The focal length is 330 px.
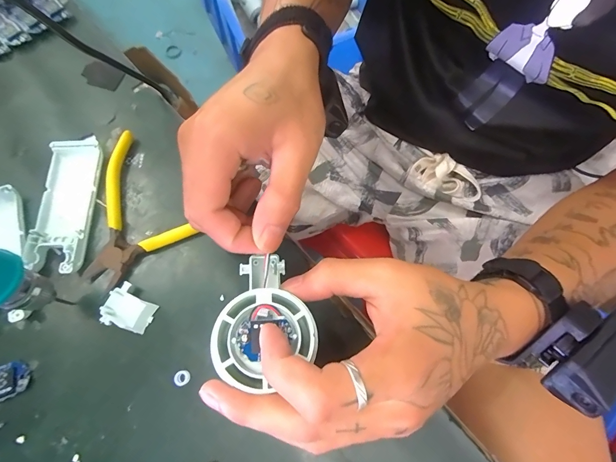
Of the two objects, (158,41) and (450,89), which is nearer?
(450,89)

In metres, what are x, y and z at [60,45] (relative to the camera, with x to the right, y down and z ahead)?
(-0.233, -0.175, 0.315)

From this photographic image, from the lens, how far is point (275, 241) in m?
0.202

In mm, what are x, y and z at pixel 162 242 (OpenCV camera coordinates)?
(-107, 8, 245)

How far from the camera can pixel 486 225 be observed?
384mm

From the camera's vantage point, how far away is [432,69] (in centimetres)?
32.7

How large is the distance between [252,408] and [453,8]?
30.9 cm

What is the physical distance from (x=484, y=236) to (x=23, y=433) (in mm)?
435

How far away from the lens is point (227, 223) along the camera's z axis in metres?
0.192

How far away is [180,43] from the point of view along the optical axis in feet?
4.297

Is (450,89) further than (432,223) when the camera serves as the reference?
No

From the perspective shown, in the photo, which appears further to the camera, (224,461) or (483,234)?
(483,234)

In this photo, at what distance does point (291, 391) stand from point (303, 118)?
0.484ft

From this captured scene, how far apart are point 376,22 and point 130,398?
0.432 metres

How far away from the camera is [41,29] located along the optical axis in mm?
314

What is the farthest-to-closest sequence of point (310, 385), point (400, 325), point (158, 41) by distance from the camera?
point (158, 41), point (400, 325), point (310, 385)

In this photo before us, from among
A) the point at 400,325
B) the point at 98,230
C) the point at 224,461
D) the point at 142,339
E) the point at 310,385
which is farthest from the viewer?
the point at 98,230

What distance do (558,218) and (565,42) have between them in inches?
5.21

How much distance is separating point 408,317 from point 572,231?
0.182 metres

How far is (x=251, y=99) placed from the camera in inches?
7.25

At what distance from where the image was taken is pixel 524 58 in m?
0.247

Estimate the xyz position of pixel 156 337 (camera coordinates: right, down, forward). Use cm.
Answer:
(-10.4, 7.3, 23.0)

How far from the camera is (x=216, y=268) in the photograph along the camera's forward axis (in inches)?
9.66
